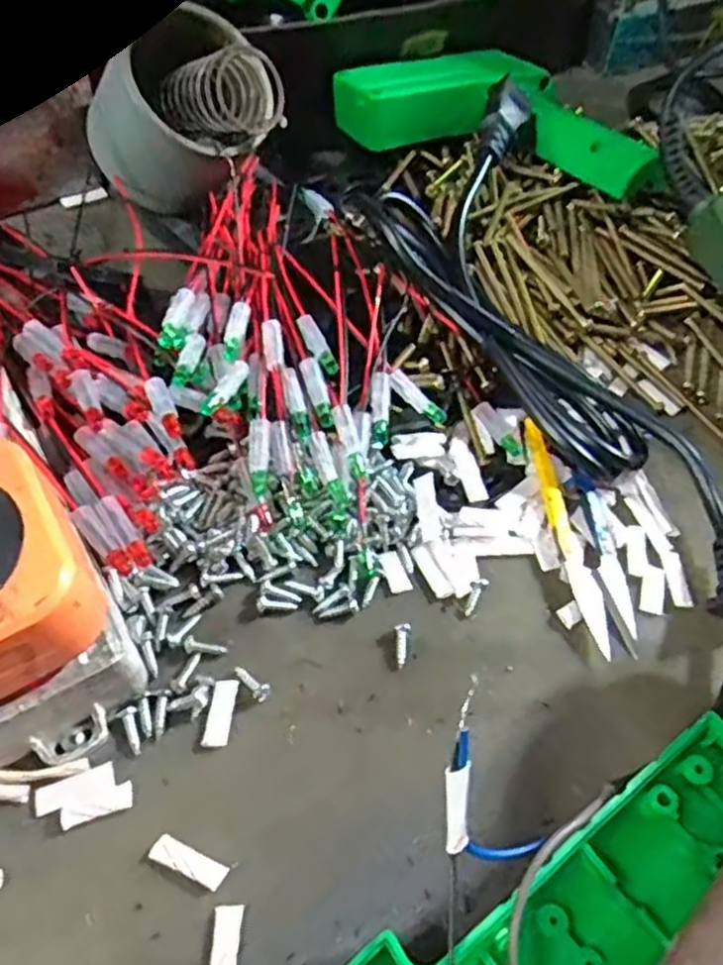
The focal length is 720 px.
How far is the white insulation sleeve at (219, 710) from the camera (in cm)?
22.3
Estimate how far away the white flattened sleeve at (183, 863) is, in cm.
20.1
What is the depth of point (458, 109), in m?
0.346
